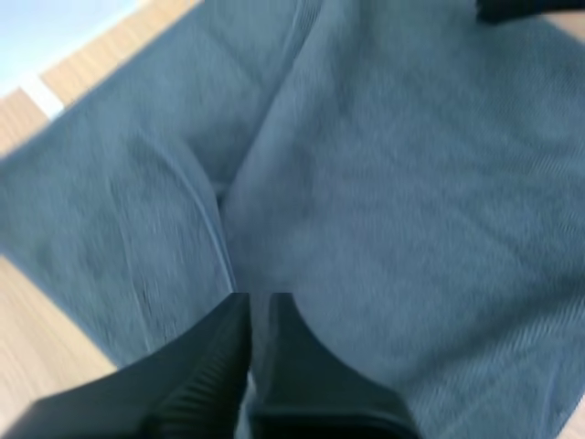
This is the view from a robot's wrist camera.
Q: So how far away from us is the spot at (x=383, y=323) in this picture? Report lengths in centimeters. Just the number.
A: 20.0
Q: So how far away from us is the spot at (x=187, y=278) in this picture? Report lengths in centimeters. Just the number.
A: 20.0
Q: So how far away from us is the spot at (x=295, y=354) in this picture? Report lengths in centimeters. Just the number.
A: 7.4
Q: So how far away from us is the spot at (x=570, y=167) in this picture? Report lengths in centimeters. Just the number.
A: 22.8
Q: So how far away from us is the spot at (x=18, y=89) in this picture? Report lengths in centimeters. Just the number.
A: 22.3
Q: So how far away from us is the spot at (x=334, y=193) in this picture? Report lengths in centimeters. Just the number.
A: 21.6
